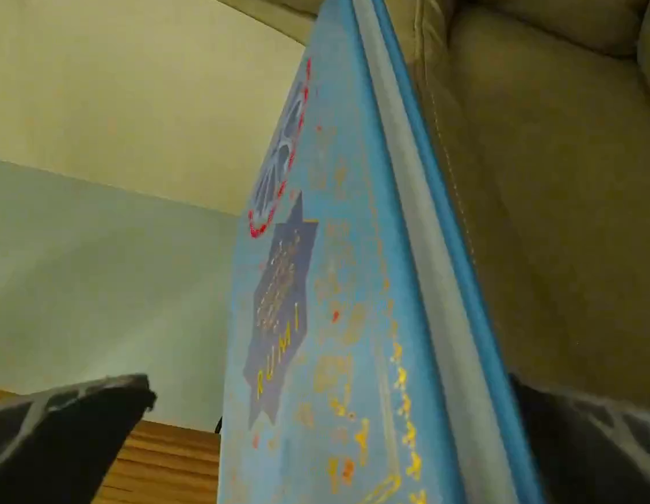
Estimate depth: the point at <46, 49>. Round it. -> ~113 cm
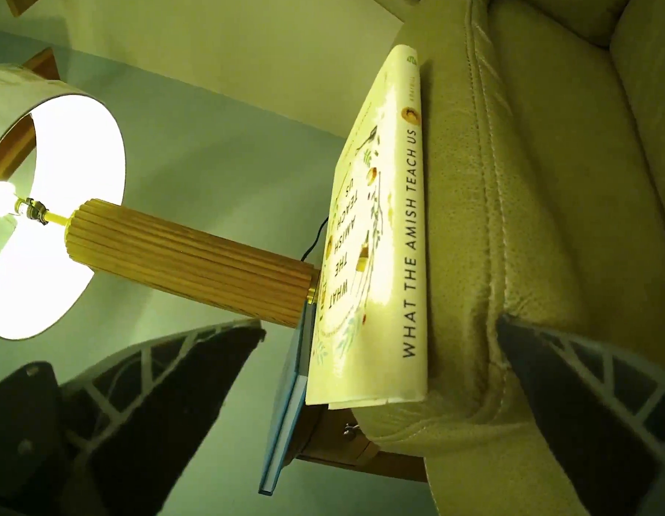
Estimate depth: the point at <432, 315>. Round it. -> ~13 cm
